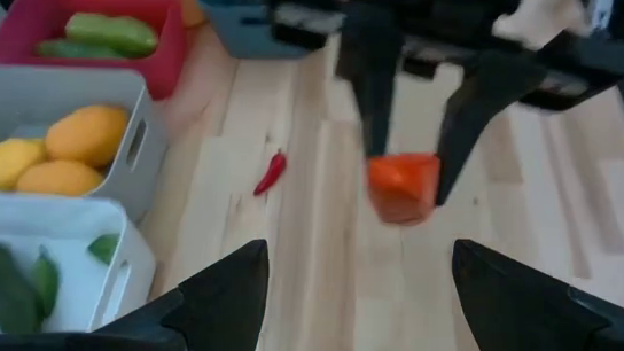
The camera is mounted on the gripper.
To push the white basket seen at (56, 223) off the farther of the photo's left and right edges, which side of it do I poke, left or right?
left
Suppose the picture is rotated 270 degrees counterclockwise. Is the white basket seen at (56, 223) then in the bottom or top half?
top
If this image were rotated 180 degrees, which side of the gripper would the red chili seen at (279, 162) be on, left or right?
right
